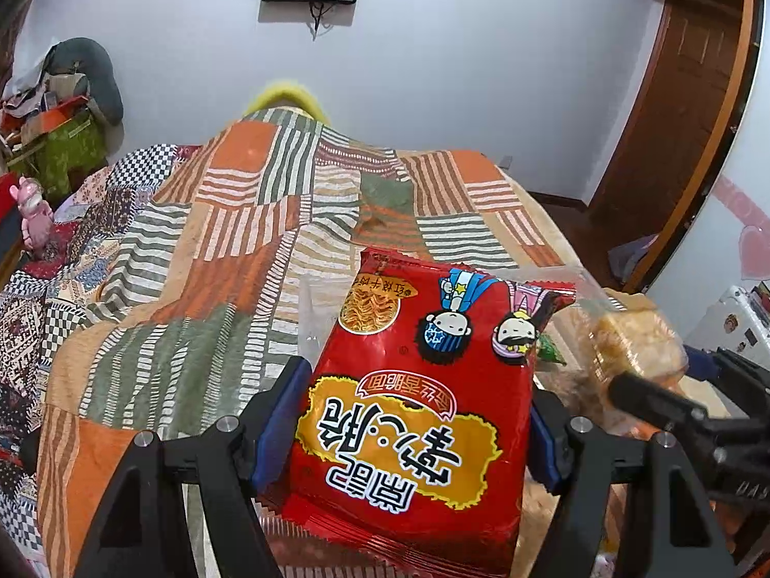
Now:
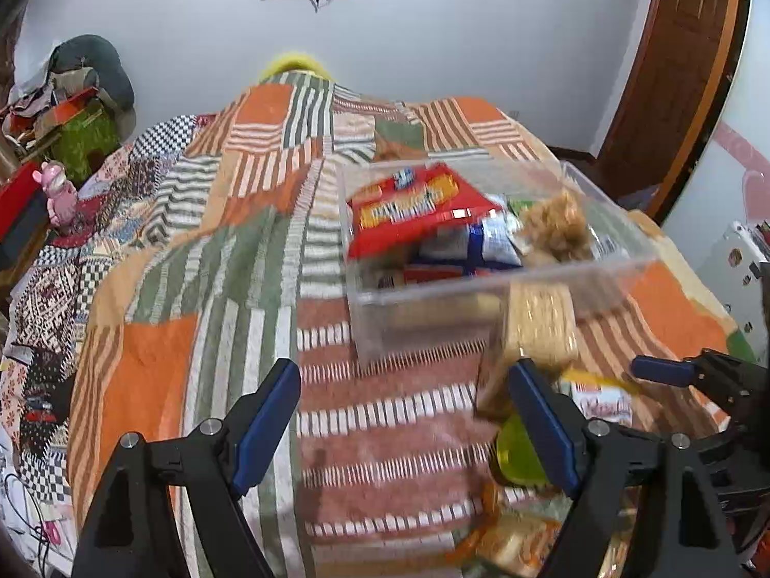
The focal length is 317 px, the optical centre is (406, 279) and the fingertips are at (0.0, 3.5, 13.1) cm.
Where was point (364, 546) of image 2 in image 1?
out of view
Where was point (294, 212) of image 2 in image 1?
[256, 310]
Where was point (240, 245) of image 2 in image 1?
[191, 357]
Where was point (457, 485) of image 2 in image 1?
out of view
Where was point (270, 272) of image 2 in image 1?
[226, 395]
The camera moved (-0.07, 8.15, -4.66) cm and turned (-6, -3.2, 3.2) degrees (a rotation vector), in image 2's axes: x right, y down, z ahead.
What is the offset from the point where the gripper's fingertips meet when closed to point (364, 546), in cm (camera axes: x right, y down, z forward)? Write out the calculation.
Same point in image 1: out of view, so can't triangulate
Estimated depth: about 13.4 cm
Right of the camera: about -2.5 cm
Down from the camera: about 15.5 cm
From the fingertips = (right, down, depth) - fingertips = (-2.5, 15.5, 13.4) - (0.0, 3.5, 13.1) = (-2.5, 12.0, 0.3) cm
Would the fingertips close on that exact spot? no
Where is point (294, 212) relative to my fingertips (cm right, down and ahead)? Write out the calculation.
Same point in image 1: (256, 310)
Lens distortion: too large to triangulate
Estimated depth: about 33.2 cm
Right of the camera: about -12.5 cm
Down from the camera: about -7.5 cm
From the fingertips = (right, down, depth) - fingertips = (-12.5, -7.5, 33.2) - (0.0, 3.5, 13.1) = (-12.5, -11.0, 20.1) cm
Would the fingertips close on that exact spot? no
